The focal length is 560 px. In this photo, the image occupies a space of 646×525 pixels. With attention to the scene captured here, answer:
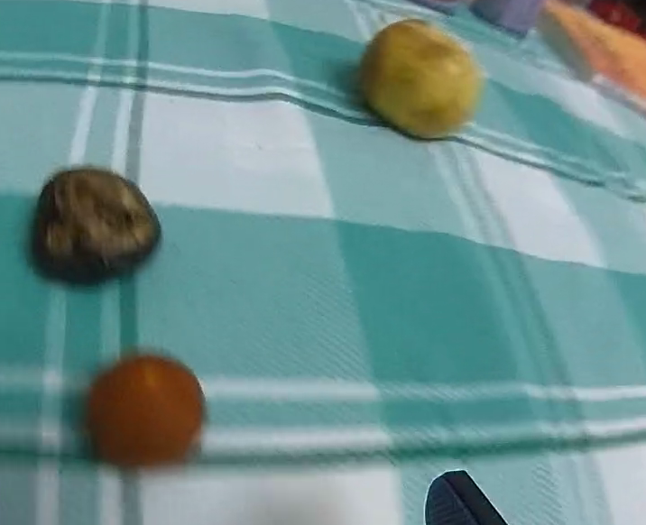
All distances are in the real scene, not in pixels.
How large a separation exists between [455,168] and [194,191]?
143 mm

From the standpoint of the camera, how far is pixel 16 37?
0.792 feet

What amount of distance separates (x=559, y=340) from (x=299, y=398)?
0.130m

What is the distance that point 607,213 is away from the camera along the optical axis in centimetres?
33.0

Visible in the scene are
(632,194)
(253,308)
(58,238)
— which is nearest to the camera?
(58,238)

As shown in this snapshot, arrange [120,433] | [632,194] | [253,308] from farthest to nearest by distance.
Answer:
[632,194]
[253,308]
[120,433]

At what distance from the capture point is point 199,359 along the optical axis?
16.3cm

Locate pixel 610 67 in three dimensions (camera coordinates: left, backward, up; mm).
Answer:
(-318, -520, 212)

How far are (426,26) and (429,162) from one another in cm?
7.4

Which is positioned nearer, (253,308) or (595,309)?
(253,308)

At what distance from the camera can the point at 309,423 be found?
0.162 m

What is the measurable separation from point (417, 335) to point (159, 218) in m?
0.102

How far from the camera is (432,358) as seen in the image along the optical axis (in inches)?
7.72

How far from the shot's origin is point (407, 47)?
0.261 m

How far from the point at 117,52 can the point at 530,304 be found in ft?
0.757

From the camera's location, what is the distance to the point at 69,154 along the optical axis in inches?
7.82

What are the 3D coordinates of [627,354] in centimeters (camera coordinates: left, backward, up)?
(-15.5, -24.7, -4.0)

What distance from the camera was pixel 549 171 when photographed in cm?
33.0

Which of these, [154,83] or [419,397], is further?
[154,83]

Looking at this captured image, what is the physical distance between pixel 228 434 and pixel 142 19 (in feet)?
0.797

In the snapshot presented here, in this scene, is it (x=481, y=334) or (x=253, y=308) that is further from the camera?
(x=481, y=334)

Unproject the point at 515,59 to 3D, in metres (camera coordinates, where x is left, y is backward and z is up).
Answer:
(-0.177, -0.453, 0.180)

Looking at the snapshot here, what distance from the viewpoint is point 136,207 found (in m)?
0.165
